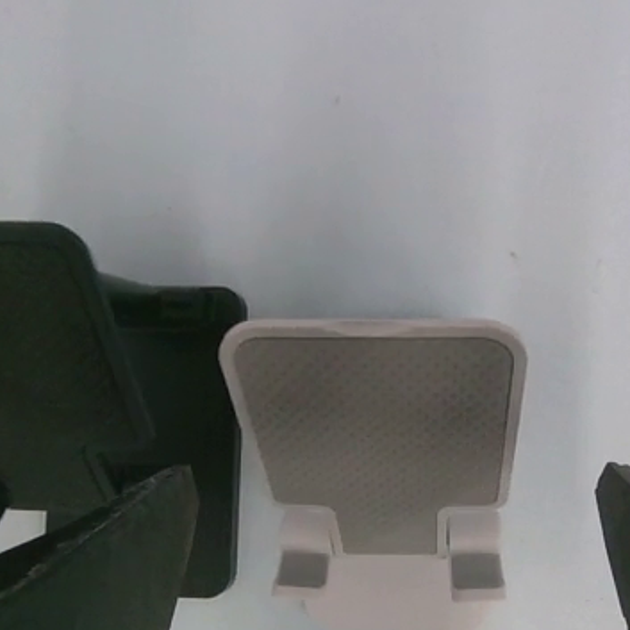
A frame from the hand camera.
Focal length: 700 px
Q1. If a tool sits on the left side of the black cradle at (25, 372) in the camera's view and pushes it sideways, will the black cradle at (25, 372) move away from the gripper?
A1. No

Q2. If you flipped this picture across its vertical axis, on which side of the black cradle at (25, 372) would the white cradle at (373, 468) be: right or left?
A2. Left

